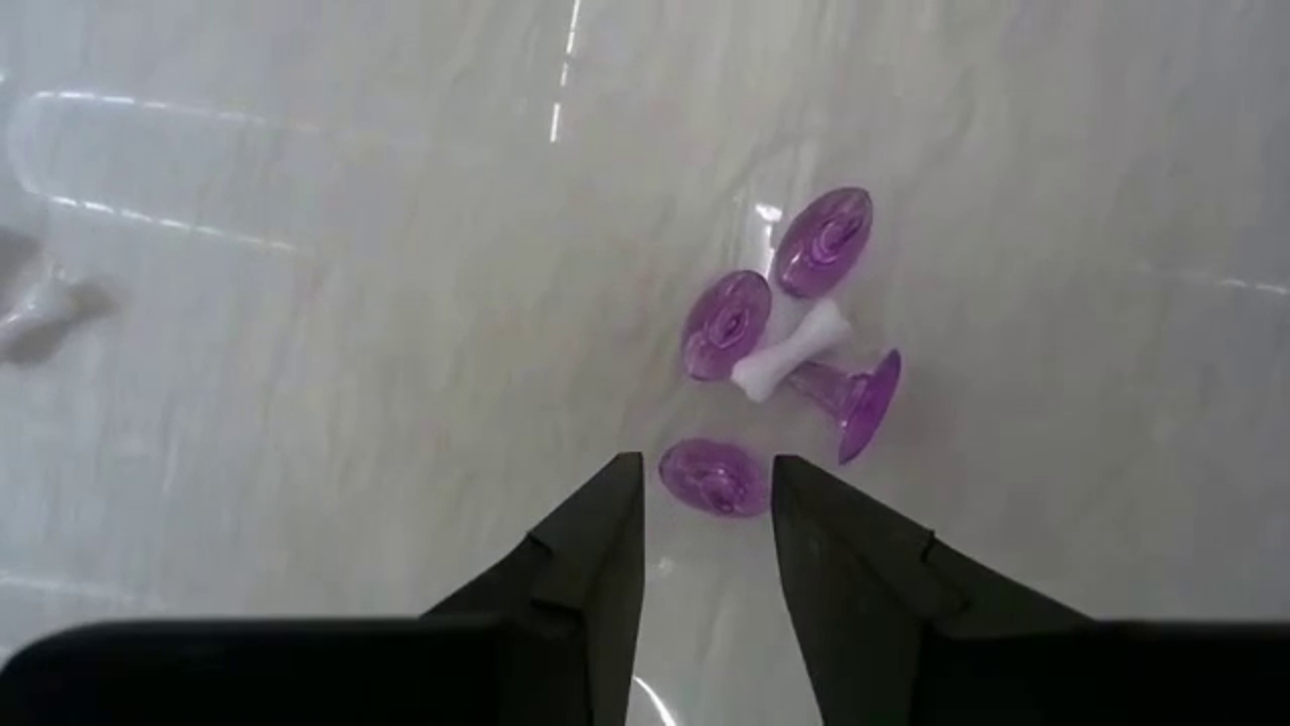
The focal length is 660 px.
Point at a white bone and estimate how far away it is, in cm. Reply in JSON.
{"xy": [795, 353], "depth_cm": 12.9}
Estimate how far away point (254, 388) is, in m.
0.136
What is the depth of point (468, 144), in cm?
13.2
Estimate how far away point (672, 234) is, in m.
0.132
